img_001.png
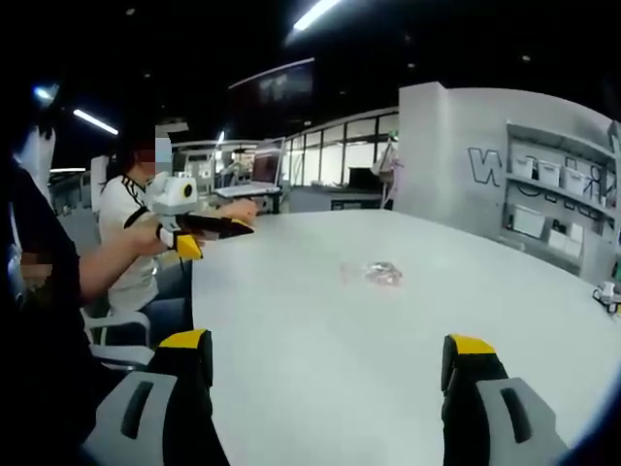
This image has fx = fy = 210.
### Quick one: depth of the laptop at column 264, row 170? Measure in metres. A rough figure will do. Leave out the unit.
1.0

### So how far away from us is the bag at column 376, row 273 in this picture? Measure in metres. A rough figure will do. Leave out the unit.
0.4

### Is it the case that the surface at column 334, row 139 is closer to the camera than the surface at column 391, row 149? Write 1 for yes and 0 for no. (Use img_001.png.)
0

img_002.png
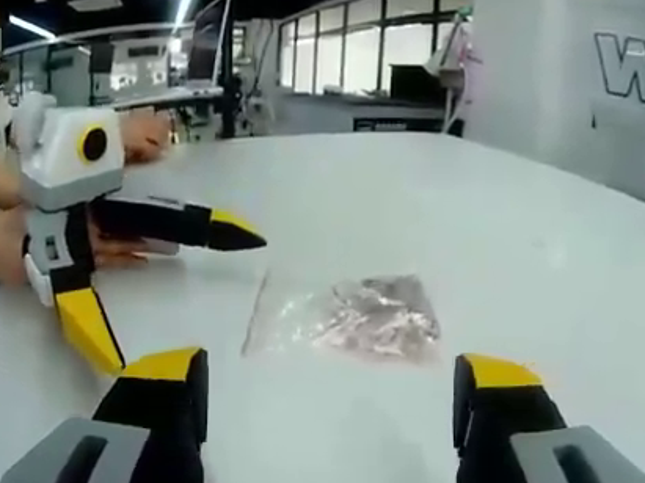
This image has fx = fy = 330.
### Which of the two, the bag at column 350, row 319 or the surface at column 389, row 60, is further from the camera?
surface at column 389, row 60

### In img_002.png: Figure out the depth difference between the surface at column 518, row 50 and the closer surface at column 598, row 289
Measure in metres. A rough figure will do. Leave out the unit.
1.7

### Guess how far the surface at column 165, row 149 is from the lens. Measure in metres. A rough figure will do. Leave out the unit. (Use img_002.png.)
0.7

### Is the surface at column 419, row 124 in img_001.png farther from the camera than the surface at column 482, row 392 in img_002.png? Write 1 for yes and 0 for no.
1

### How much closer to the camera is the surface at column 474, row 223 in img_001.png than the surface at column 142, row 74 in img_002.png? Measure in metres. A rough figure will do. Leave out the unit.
2.2

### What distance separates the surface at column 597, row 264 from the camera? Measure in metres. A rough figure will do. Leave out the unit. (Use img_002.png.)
0.3

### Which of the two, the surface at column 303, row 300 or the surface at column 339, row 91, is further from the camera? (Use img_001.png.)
surface at column 339, row 91

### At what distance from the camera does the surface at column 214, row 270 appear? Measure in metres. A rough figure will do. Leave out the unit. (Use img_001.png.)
0.4

